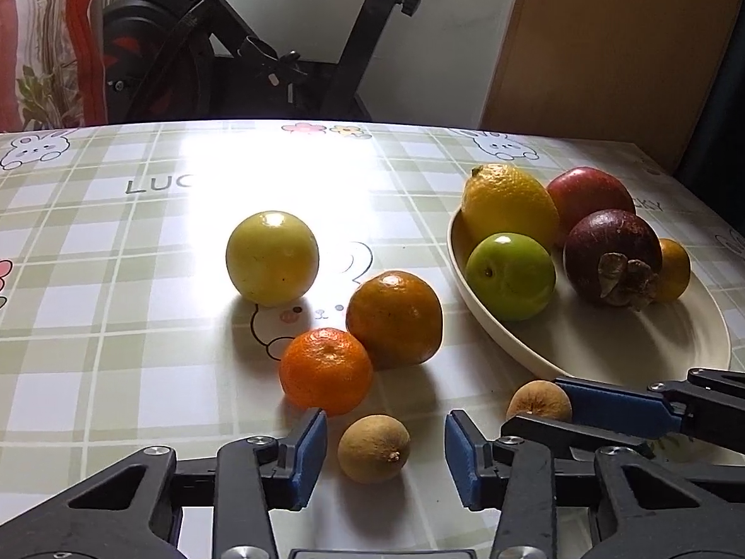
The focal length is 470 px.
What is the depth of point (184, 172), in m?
0.316
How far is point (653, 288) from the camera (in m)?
0.229
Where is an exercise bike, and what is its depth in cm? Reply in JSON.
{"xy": [216, 11], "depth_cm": 86.5}
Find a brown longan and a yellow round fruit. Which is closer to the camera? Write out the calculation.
Brown longan: pixel (374, 448), depth ≈ 15.7 cm
Yellow round fruit: pixel (271, 257), depth ≈ 20.6 cm
Comparison: 15.7 < 20.6
Answer: brown longan
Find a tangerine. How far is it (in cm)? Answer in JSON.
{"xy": [326, 370], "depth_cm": 17.5}
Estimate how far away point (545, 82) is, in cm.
57.8
